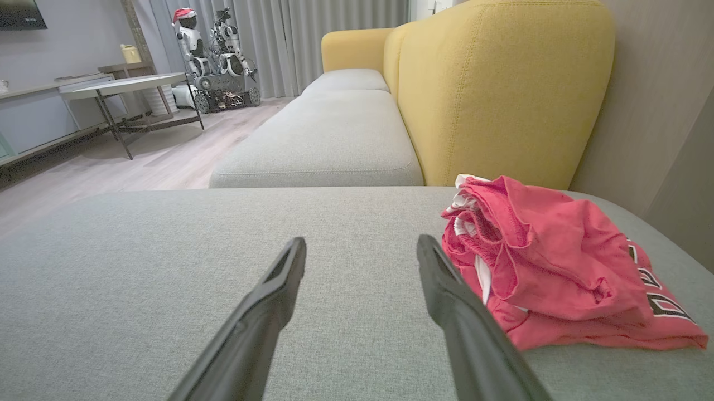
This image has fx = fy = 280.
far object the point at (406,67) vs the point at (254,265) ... the point at (406,67)
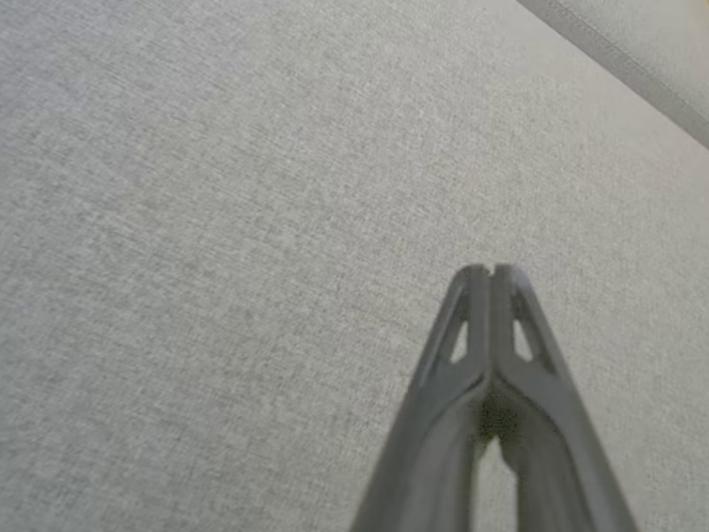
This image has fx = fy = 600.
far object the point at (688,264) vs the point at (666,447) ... the point at (688,264)
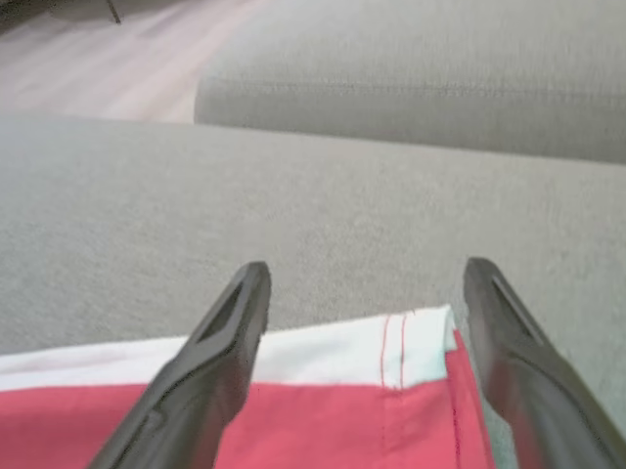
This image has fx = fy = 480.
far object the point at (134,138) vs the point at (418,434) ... the point at (134,138)
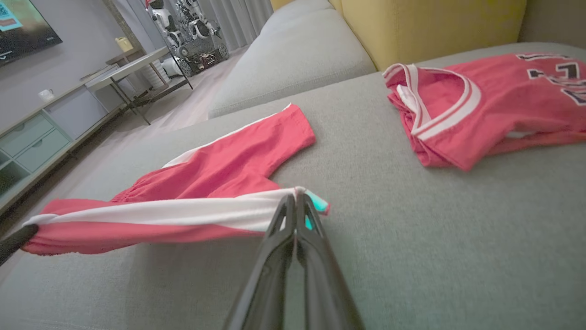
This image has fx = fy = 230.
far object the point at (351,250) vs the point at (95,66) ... the point at (95,66)
